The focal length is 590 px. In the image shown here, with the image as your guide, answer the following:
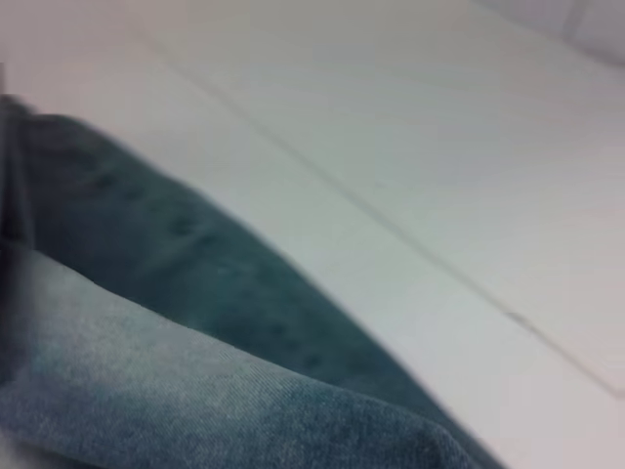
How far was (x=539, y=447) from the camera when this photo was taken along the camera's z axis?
0.319 meters

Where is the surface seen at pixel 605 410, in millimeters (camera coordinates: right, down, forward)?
(166, 101, 345)

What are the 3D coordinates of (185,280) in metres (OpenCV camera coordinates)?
(-0.084, 0.028, 0.372)

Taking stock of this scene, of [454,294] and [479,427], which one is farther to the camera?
[454,294]

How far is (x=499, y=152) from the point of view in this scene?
0.577 metres

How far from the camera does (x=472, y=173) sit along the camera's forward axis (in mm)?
541

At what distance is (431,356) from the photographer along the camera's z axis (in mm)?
360

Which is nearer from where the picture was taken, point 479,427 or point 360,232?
point 479,427

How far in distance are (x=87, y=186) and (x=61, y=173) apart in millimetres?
26

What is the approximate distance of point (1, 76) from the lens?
55.7 cm

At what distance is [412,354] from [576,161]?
0.322 meters

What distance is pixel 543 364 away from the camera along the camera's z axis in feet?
1.202

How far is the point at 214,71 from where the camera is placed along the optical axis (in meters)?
0.649

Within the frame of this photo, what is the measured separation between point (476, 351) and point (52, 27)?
1.950ft

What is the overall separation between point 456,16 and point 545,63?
0.195 meters

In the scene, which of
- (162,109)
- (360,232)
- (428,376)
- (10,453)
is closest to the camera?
(10,453)

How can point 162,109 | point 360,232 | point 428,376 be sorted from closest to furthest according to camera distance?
point 428,376, point 360,232, point 162,109

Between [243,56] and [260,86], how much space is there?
7.9 cm

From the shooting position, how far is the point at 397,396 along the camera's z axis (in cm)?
32.7

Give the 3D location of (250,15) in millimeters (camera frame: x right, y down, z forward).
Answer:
(-92, -297, 800)

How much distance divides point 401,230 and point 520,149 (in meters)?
0.199

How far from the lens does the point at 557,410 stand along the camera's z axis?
34.0 centimetres

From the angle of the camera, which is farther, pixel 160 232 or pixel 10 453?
pixel 160 232
